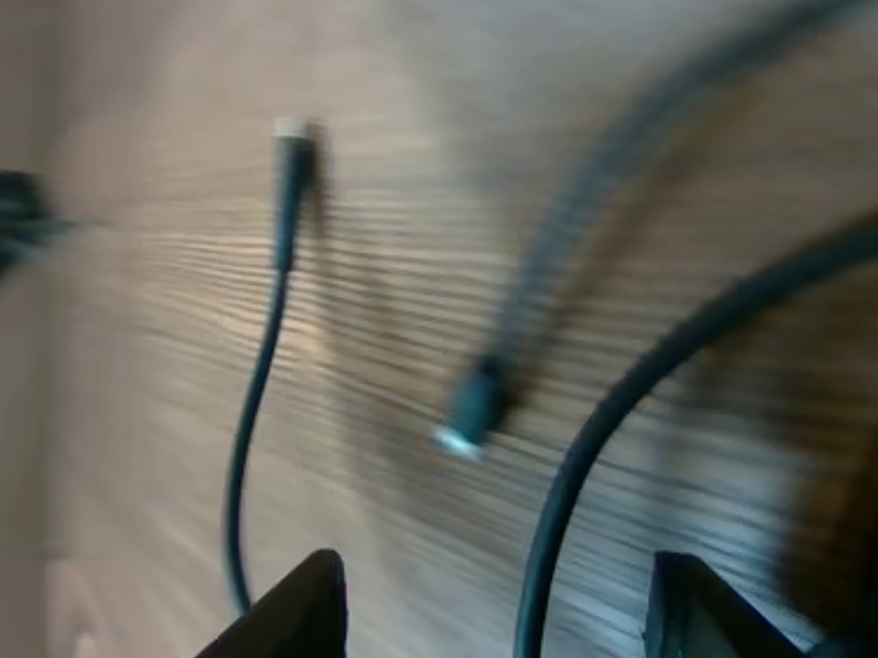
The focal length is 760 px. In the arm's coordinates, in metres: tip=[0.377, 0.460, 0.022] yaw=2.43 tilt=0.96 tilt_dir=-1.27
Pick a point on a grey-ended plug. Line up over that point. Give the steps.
Grey-ended plug: pixel (478, 403)
Going straight down, the gripper lands at: (660, 546)
Error right in the picture ≈ -0.036 m
Error up in the picture ≈ 0.019 m
Picture right, in the arm's axes = (cos(yaw), sin(yaw)) = (cos(2.43), sin(2.43)) = (-0.757, 0.653)
Picture up, in the arm's axes = (-sin(yaw), cos(yaw)) = (-0.653, -0.757)
Move = error right × picture right + error up × picture up = -0.036 × (-0.757, 0.653) + 0.019 × (-0.653, -0.757) = (0.015, -0.038) m
Target = tip + move = (0.377, 0.460) + (0.015, -0.038) = (0.392, 0.422) m
Distance to move = √(0.015² + (-0.038)²) = 0.041 m
Lined up already (within 0.02 m)? 0.041 ≥ 0.02, so no
